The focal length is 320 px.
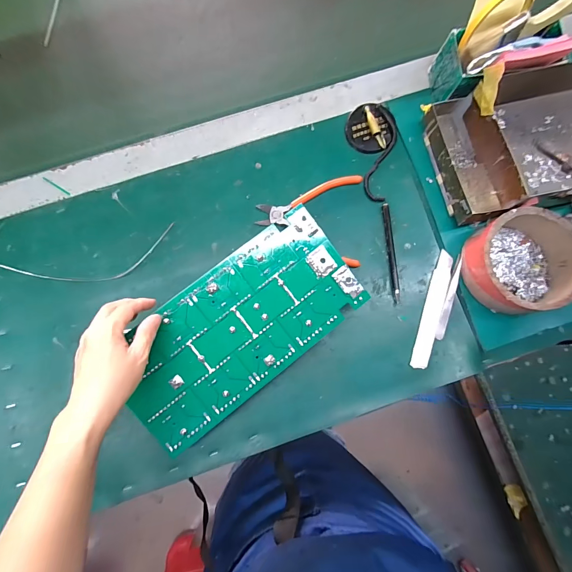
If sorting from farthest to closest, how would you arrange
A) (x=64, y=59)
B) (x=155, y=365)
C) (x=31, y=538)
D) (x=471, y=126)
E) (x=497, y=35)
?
1. (x=64, y=59)
2. (x=471, y=126)
3. (x=497, y=35)
4. (x=155, y=365)
5. (x=31, y=538)

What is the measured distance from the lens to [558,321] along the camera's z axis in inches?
16.42

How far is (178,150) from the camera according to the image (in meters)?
0.45

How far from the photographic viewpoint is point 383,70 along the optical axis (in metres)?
0.48

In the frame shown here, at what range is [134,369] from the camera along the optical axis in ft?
0.92

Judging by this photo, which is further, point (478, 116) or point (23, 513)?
point (478, 116)

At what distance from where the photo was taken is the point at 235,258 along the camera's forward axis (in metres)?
0.36

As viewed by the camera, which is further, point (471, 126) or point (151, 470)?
point (471, 126)

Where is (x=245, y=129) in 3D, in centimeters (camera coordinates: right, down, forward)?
(-5.8, -22.0, 46.0)

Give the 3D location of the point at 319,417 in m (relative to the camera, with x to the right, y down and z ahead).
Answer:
(0.041, 0.165, 0.395)

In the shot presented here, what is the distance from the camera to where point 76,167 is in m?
0.44

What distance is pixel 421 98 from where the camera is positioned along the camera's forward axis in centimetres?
47.4

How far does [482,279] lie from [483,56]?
0.26 m

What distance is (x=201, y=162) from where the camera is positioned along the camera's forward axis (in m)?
0.45

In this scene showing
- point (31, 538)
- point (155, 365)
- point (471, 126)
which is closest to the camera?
point (31, 538)

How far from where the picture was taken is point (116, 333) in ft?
0.93

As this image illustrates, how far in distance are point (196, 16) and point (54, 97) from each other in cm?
24.4

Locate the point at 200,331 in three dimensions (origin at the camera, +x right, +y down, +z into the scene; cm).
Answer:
(-9.6, 5.2, 35.4)

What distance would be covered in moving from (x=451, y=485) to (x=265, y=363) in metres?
1.08

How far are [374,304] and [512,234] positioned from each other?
0.21 metres

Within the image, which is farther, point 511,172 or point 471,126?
point 471,126

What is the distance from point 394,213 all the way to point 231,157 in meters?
0.24

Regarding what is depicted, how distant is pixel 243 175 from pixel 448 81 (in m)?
0.30
